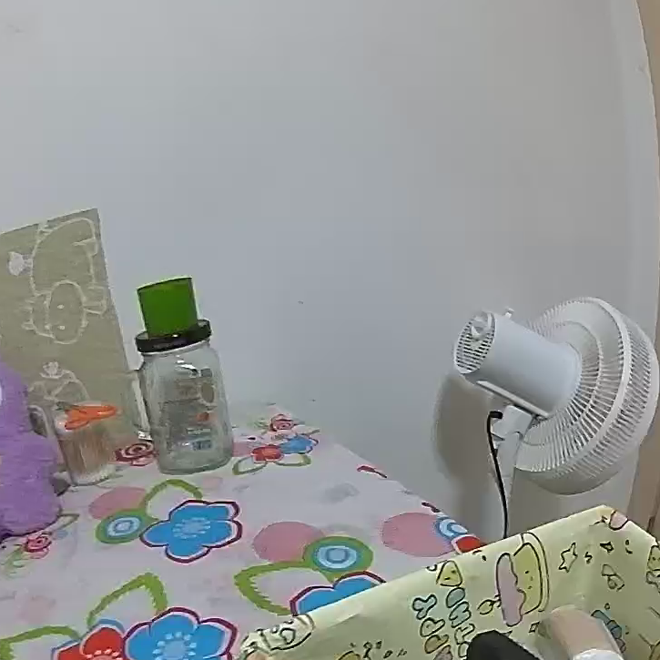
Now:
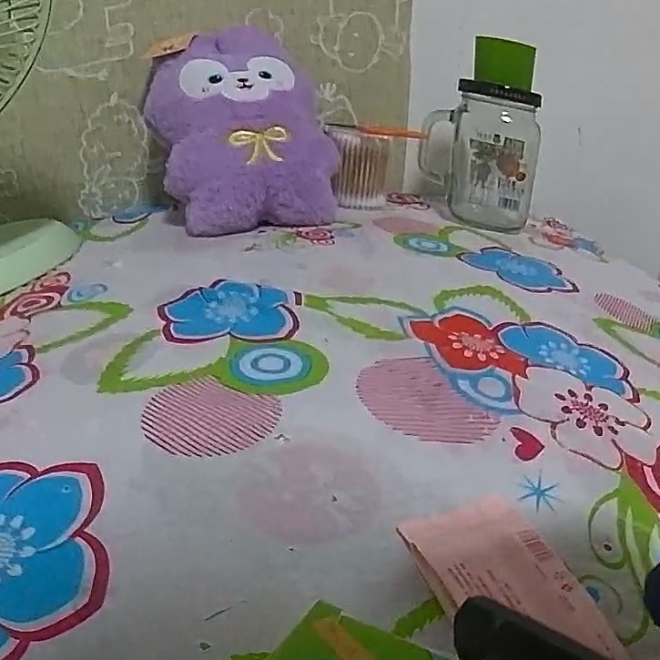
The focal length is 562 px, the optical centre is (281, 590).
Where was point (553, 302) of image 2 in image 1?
[201, 570]
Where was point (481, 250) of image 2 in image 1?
[169, 514]
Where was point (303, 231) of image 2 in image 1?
[30, 541]
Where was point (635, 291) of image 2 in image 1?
[319, 496]
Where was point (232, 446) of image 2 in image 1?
out of view
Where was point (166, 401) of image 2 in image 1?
out of view
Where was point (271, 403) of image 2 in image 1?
out of view
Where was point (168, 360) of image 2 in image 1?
out of view
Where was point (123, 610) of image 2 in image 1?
out of view
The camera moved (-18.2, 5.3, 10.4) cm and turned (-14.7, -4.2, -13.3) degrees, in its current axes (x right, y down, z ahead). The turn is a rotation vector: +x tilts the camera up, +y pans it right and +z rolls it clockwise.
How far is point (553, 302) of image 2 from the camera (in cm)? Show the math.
Match in image 1: (201, 570)
Lens distortion: too large to triangulate
Depth by eye ≈ 28.8 cm
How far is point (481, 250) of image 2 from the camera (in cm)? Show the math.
Match in image 1: (169, 514)
Lens distortion: too large to triangulate
Depth by eye ≈ 34.5 cm
